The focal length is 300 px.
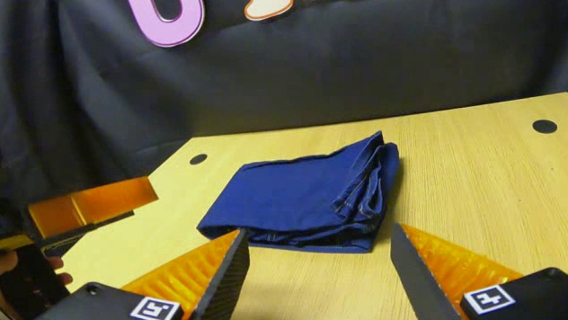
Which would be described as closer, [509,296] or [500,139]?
[509,296]

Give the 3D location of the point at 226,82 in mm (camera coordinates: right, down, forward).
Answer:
(-157, -230, 736)

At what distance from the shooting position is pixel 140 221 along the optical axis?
589 millimetres

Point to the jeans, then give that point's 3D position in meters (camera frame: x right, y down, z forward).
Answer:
(306, 195), at (0.033, 0.064, 0.447)

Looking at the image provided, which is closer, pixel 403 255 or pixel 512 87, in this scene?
pixel 403 255

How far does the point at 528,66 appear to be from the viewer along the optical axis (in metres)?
0.456

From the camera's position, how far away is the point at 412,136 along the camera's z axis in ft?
1.853

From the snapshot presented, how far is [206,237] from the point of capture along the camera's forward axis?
0.493 meters

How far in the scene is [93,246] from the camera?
1.763 feet

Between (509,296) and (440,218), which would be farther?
(440,218)

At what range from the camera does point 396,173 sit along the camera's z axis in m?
0.488

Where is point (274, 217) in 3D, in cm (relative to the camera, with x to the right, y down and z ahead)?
(-1.6, 10.1, 43.1)

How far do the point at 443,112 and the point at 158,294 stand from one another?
0.676 m

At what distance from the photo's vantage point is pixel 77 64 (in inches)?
34.33

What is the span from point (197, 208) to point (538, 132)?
71.2 cm

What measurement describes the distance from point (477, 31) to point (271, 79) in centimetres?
51.3

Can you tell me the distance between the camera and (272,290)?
1.182ft

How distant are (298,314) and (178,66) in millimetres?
741
